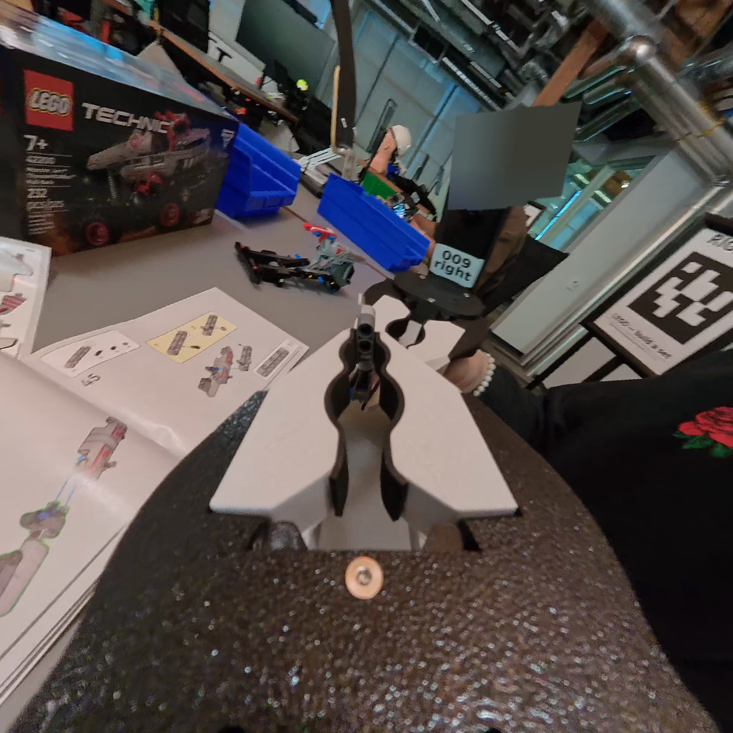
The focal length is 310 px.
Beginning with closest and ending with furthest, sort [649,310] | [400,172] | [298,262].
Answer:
[298,262], [649,310], [400,172]

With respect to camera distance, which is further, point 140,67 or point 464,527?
point 140,67

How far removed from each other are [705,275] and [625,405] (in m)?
0.55

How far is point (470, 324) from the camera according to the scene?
0.741 ft

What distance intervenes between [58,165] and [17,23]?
0.08 metres

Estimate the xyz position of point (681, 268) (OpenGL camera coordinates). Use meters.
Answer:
(0.679, 0.211, -0.663)

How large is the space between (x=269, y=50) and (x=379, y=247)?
232.88 inches

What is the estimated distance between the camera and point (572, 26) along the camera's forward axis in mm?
3088

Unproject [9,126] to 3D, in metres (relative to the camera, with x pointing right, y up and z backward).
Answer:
(-0.220, 0.147, -0.189)

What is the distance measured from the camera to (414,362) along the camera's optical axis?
0.11 meters

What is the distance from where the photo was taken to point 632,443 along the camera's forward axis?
298 mm

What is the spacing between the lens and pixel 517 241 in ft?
3.89

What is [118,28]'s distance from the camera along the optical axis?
3.47 meters

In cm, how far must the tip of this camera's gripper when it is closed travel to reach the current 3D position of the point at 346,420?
17.8

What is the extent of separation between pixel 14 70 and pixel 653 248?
4486 mm

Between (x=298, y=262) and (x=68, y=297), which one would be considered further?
(x=298, y=262)

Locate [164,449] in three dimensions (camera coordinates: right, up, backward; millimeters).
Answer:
(-123, -51, -187)

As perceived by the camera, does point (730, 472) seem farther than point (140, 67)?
No

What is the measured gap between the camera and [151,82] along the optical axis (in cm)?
28.5

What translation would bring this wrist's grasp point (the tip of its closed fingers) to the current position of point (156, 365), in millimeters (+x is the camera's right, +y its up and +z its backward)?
(-163, -14, -86)

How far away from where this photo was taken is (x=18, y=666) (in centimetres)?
11.5

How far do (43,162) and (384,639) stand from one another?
0.34 m

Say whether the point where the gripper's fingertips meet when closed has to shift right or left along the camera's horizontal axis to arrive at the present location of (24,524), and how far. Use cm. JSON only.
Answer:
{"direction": "left", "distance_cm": 14.9}

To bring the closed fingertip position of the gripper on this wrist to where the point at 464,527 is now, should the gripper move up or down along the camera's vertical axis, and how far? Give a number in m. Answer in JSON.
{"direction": "down", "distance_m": 0.047}

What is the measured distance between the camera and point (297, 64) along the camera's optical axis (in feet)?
15.08

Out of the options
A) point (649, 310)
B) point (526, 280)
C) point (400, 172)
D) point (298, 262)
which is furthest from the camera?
point (400, 172)

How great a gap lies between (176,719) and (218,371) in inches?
10.15
